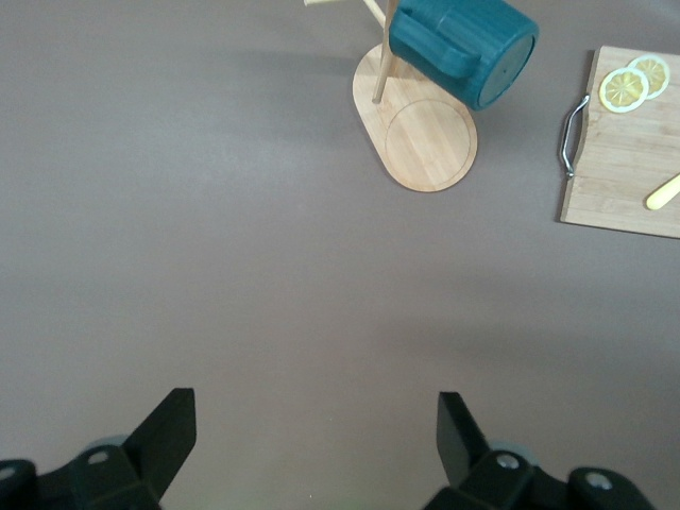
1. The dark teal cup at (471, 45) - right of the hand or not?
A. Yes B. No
A.
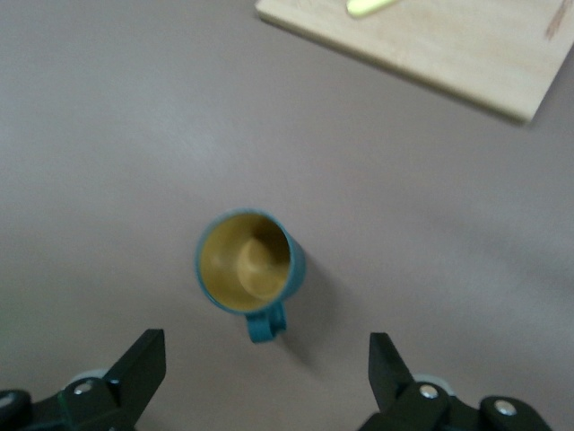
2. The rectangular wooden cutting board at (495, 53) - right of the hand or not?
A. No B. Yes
B.
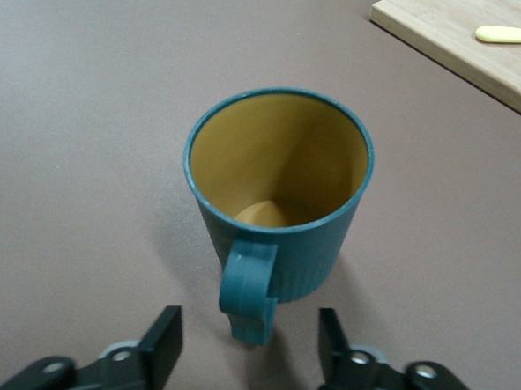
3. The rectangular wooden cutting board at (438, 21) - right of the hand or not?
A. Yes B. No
A.
